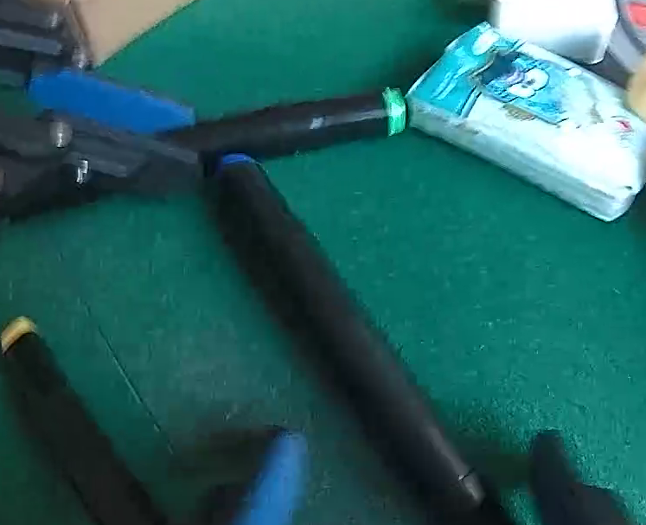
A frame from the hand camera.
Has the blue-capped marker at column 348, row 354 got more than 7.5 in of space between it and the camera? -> Nope
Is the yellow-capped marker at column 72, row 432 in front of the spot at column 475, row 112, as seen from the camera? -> Yep
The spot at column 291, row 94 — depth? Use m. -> 0.194 m
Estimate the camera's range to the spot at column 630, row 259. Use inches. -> 5.7 in
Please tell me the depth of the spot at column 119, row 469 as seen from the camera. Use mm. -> 124 mm
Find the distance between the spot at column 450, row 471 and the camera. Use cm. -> 11.4 cm
